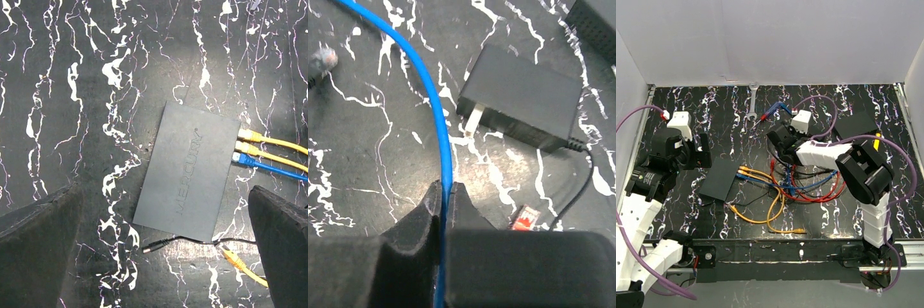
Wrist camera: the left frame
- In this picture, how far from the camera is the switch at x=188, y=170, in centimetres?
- Looks like 34.2 centimetres.
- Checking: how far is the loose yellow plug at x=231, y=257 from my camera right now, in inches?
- Approximately 13.5 inches.
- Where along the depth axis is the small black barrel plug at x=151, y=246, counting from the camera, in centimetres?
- It's 35.3 centimetres away.
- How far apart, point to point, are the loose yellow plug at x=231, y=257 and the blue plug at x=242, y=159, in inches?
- I get 4.9 inches.
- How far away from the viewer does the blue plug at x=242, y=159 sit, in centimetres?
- Roughly 35.3 centimetres.
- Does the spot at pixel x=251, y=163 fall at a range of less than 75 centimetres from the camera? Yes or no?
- Yes.
